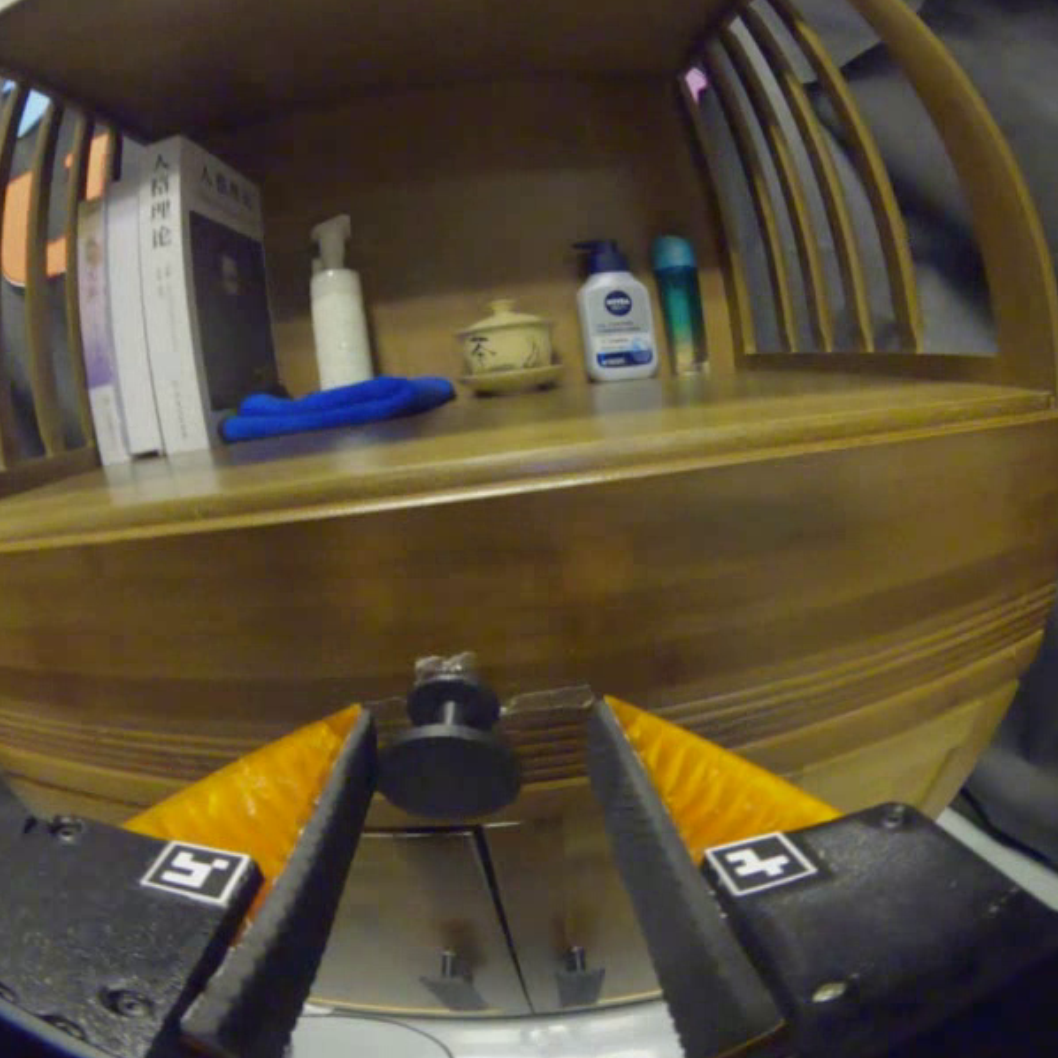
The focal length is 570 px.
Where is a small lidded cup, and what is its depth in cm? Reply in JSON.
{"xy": [505, 347], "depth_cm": 47.1}
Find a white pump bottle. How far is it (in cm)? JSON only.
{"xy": [340, 306], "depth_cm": 47.0}
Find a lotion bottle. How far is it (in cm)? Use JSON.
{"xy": [616, 317], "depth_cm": 49.1}
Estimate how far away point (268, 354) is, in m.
0.510
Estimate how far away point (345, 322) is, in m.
0.473
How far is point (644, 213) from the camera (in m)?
0.514
